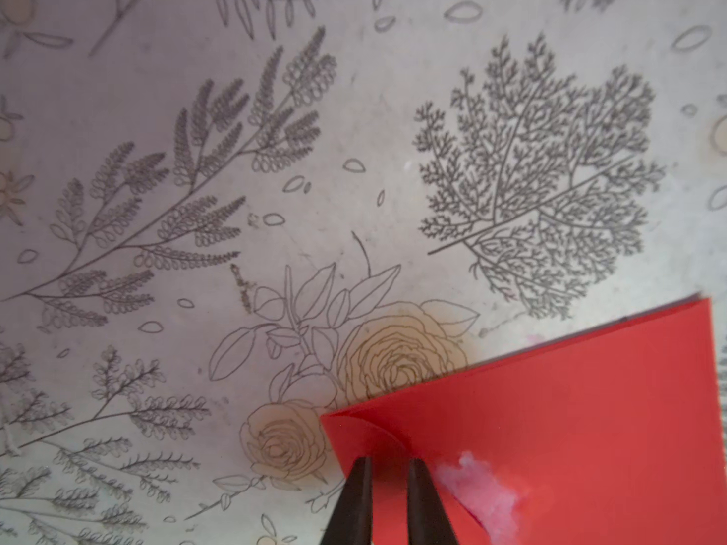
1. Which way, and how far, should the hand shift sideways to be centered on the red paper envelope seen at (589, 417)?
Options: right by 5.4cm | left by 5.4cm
right by 5.4cm
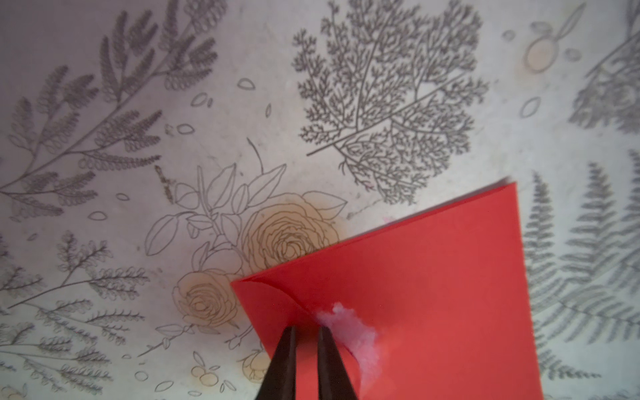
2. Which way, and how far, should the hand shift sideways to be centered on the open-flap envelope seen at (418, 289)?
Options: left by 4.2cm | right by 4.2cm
right by 4.2cm
